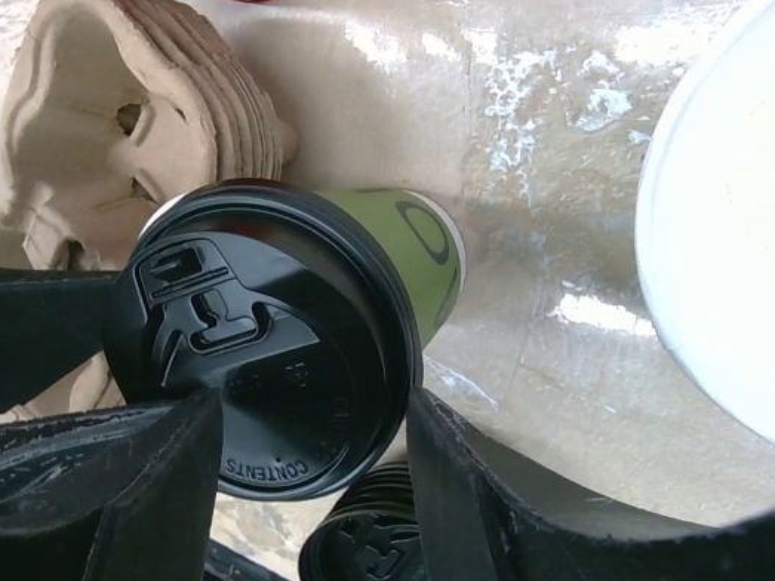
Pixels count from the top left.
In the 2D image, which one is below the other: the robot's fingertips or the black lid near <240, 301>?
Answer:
the robot's fingertips
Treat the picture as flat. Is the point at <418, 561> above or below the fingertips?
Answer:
below
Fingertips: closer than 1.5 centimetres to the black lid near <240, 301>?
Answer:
no
